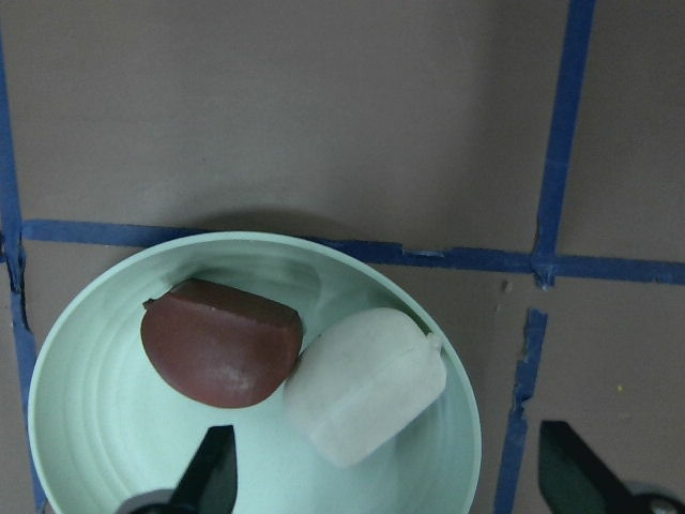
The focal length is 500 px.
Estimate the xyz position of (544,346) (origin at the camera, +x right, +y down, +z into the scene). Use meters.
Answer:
(0.090, 0.040, 0.226)

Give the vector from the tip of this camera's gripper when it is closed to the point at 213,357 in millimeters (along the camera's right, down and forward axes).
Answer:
(-62, -20, 28)

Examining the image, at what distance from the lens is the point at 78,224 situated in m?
0.22

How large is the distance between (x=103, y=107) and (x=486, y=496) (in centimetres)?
25.3

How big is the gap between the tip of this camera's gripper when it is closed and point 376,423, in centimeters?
2.3

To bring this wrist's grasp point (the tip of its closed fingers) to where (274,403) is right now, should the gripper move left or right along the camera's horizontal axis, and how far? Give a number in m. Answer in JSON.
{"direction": "left", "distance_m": 0.046}

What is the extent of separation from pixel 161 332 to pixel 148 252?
31 mm

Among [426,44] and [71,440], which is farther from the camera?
[71,440]

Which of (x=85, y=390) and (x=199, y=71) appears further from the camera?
(x=85, y=390)

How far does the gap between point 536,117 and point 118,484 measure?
0.25 m

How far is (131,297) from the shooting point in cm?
21.0

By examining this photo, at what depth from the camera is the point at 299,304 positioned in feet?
0.72

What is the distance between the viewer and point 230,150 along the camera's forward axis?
8.21 inches

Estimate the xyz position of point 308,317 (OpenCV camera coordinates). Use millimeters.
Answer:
(-16, 26, 221)

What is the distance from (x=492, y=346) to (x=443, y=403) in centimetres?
3.5

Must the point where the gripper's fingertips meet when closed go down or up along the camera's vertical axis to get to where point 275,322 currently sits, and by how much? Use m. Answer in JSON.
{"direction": "up", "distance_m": 0.032}

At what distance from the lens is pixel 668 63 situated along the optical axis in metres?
0.19

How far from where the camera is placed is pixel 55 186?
0.22 metres

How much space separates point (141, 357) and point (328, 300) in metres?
0.09

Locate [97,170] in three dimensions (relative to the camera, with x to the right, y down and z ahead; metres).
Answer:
(-0.106, -0.038, 0.213)

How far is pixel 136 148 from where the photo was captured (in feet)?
0.69

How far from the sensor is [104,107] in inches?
8.12

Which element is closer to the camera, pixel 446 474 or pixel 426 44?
pixel 426 44

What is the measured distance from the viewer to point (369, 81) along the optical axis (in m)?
0.20

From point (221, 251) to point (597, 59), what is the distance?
0.17 metres
